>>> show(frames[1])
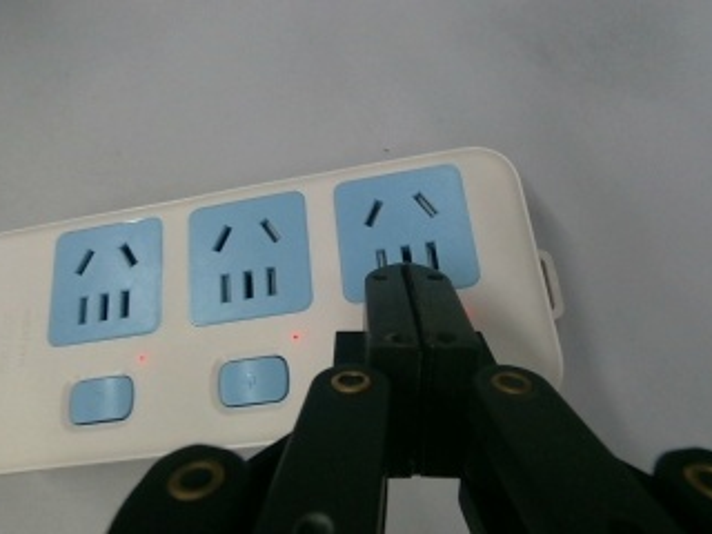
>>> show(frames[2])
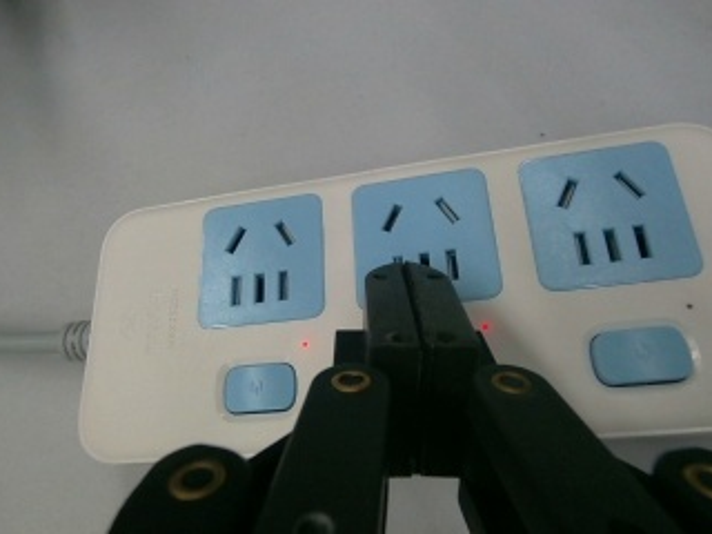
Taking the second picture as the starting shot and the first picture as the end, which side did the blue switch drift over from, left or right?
right
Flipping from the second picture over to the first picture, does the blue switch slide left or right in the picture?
left
